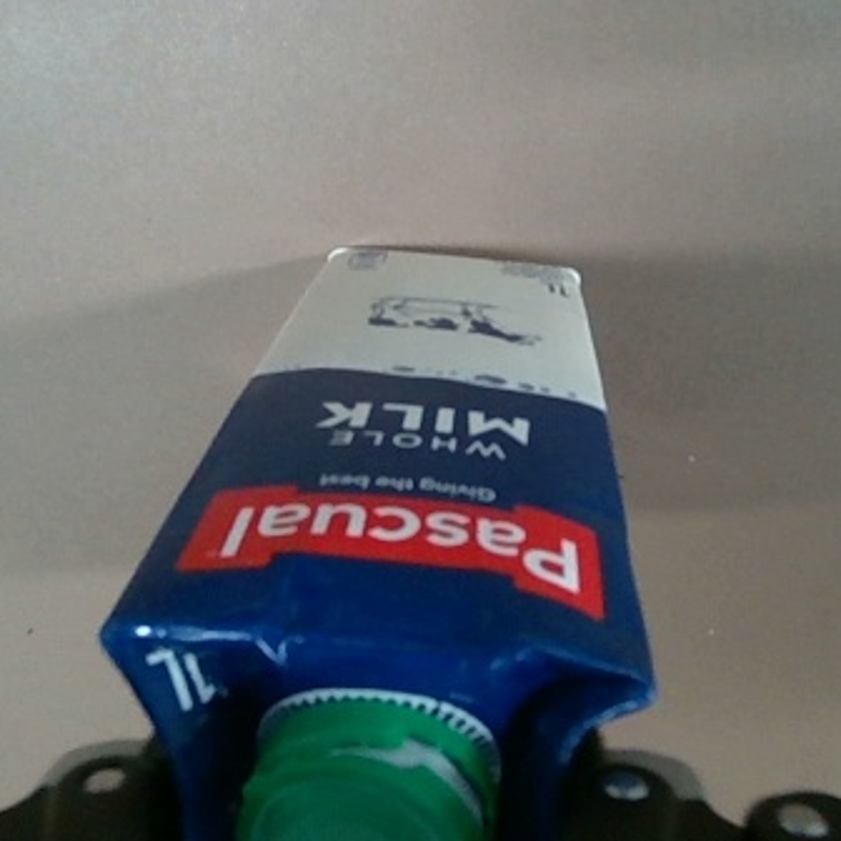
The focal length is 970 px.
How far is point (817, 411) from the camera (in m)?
0.303
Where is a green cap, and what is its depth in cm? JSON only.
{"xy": [369, 797], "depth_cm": 11.1}
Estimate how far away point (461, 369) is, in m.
0.187
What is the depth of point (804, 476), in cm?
31.1
